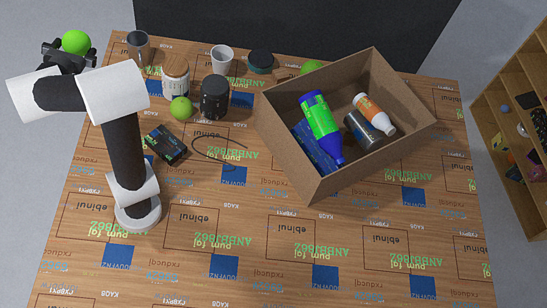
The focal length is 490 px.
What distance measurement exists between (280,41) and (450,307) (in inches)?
47.05

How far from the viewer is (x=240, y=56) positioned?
1.583m

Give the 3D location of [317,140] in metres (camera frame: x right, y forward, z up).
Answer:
(0.118, 1.298, 0.037)

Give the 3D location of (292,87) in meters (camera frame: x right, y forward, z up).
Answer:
(0.055, 1.386, 0.189)

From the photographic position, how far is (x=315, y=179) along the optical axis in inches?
48.39

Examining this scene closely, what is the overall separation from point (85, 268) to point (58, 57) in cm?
50.6

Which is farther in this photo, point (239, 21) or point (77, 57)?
point (239, 21)

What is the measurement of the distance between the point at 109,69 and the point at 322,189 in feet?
2.199

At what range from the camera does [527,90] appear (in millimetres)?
2245

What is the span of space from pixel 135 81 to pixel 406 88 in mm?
861

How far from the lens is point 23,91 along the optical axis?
2.942ft

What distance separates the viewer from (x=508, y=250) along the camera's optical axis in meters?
2.138

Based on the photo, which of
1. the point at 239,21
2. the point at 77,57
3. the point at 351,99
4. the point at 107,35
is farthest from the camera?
the point at 107,35

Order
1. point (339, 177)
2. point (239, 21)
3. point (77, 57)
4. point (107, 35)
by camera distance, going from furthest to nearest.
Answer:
1. point (107, 35)
2. point (239, 21)
3. point (339, 177)
4. point (77, 57)

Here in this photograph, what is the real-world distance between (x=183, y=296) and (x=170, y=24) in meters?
1.157

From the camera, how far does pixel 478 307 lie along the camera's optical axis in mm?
1277

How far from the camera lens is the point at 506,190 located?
2.290m

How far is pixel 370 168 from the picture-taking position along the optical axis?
4.518 feet

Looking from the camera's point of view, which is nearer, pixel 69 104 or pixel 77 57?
pixel 69 104

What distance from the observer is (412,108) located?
1.412 meters

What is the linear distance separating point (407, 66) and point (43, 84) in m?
1.555

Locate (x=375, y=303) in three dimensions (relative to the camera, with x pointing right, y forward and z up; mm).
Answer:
(259, 1241, -381)

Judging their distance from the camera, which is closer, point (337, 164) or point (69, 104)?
point (69, 104)
